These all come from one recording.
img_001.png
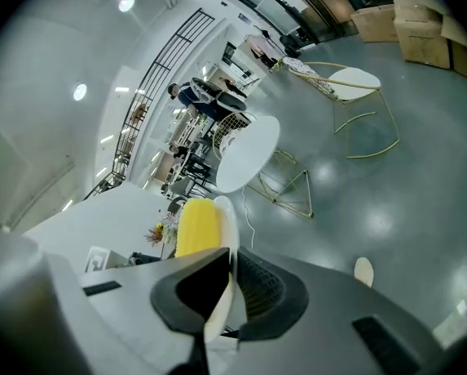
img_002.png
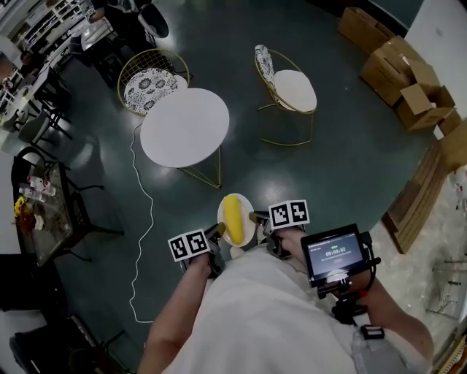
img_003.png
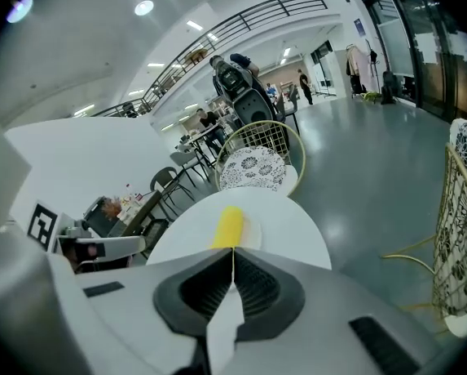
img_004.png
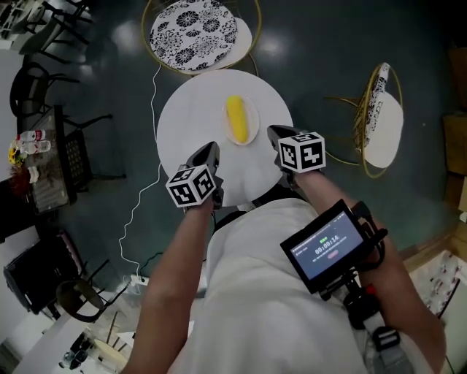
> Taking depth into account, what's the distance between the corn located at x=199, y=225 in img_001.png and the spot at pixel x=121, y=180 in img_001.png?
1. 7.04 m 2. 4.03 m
1. 7.04 m
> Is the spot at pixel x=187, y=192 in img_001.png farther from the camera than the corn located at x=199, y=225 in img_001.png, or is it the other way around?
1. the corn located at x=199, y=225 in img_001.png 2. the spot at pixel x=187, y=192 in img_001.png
2. the spot at pixel x=187, y=192 in img_001.png
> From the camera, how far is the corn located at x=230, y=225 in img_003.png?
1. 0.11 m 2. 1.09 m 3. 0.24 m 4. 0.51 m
3. 0.24 m
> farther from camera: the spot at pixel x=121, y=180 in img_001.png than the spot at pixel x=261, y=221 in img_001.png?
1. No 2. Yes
2. Yes
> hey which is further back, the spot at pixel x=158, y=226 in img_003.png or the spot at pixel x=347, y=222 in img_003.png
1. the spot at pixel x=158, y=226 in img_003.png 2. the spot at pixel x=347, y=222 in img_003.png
1. the spot at pixel x=158, y=226 in img_003.png
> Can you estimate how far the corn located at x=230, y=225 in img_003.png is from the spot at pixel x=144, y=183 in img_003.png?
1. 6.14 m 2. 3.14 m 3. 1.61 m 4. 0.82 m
2. 3.14 m
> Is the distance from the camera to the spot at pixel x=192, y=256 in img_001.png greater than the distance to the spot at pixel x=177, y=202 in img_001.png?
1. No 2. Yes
1. No
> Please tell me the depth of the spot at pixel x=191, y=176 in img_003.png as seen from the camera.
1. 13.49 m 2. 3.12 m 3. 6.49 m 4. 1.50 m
2. 3.12 m
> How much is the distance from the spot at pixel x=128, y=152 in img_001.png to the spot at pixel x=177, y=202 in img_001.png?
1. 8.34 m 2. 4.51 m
2. 4.51 m
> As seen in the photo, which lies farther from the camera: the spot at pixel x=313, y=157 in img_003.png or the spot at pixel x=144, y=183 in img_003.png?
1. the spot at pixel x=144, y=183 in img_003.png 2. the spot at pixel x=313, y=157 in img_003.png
1. the spot at pixel x=144, y=183 in img_003.png
